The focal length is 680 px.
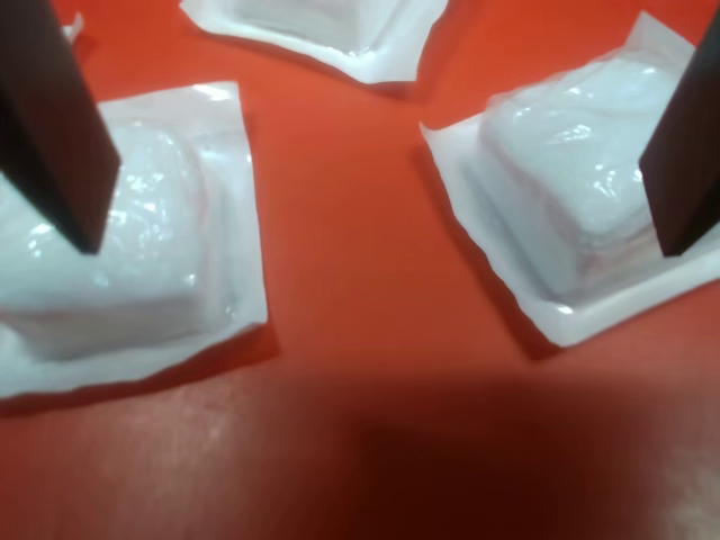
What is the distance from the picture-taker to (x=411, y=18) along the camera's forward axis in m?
0.217

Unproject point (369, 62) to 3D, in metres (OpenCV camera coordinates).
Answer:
(0.003, -0.062, 0.213)

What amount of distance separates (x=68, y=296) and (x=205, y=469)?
50mm

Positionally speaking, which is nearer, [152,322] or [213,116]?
[152,322]

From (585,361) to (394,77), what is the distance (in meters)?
0.101

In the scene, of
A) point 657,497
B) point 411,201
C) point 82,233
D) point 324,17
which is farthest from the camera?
point 324,17

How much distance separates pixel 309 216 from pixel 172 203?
41 millimetres

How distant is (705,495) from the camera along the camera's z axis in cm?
14.4

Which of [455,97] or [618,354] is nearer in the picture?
[618,354]

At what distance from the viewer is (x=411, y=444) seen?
156 millimetres

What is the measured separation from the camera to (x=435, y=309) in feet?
0.564

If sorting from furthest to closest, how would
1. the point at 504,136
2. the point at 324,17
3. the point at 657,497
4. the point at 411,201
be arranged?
the point at 324,17 > the point at 411,201 > the point at 504,136 > the point at 657,497

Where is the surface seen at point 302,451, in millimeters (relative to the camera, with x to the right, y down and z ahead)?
(-13, 43, 157)

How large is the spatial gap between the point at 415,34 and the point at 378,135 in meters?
0.037

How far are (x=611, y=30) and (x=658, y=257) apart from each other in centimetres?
8.9

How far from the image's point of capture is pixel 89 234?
10.2 cm

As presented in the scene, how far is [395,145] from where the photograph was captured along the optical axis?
20.0cm

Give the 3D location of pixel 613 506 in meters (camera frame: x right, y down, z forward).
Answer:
(0.053, 0.051, 0.145)

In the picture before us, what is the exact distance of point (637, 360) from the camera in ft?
0.527

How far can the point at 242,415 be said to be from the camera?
0.162 meters

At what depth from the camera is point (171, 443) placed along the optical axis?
160 mm

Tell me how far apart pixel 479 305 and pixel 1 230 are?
11.4cm

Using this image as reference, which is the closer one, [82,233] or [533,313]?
[82,233]
